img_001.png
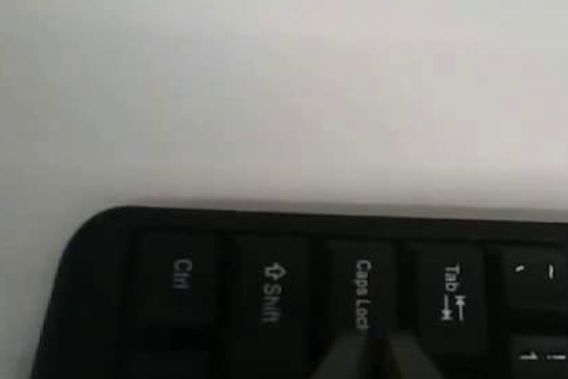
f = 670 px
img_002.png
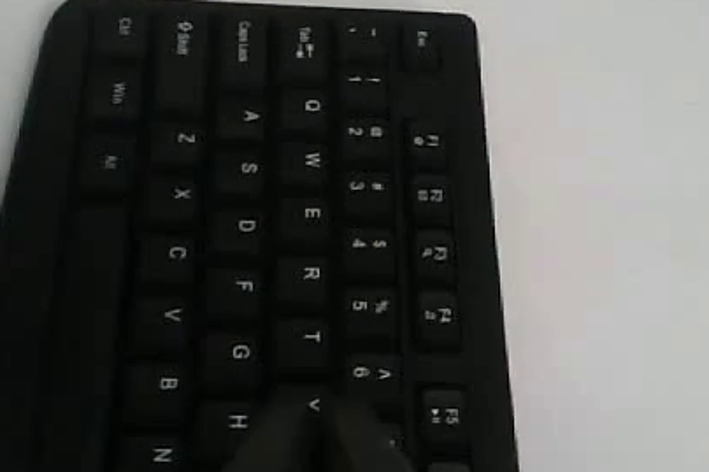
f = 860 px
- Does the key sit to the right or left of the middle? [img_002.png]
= left
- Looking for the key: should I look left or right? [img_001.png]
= right
